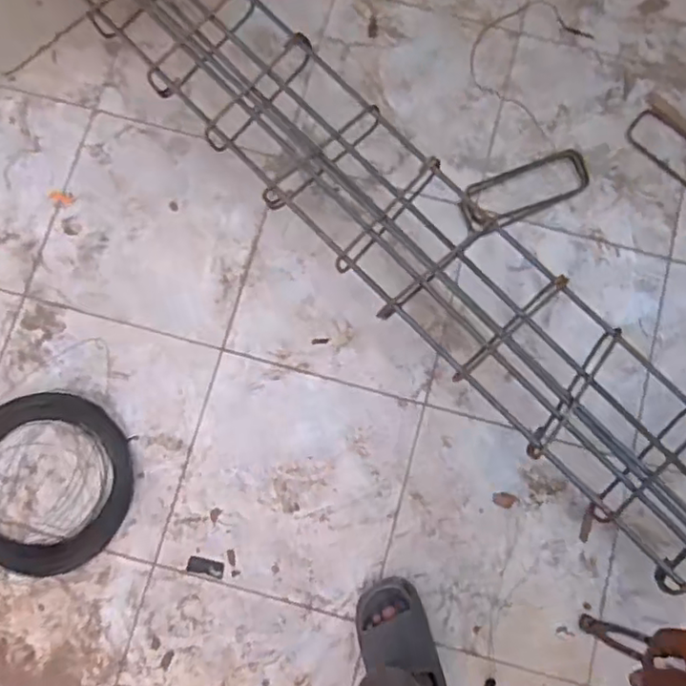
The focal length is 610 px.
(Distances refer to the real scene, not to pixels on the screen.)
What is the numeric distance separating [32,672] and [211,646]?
12.16 inches

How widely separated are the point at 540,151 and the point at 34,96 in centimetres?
103.8

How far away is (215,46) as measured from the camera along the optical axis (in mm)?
1087

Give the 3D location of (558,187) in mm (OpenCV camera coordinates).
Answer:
(441, -318, 1176)

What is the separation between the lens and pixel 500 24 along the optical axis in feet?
4.013

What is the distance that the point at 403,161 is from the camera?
1214mm

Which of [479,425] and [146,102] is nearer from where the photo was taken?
[479,425]

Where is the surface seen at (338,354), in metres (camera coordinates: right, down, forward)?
(-0.001, 0.016, 1.184)

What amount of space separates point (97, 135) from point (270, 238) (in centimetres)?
42.0

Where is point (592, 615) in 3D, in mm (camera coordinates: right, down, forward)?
(452, 482, 1091)

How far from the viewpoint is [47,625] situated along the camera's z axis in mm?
1173

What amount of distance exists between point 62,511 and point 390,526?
0.596 meters

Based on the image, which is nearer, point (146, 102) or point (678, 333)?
point (678, 333)

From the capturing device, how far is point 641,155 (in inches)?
46.22

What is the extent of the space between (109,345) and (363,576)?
2.103 feet

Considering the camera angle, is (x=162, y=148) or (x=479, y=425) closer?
(x=479, y=425)

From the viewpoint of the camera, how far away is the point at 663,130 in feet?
3.862

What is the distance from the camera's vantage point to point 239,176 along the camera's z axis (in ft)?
4.013

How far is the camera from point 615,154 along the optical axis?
1.179 meters

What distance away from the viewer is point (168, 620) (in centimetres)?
116.2

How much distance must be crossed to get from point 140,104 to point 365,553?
996 millimetres
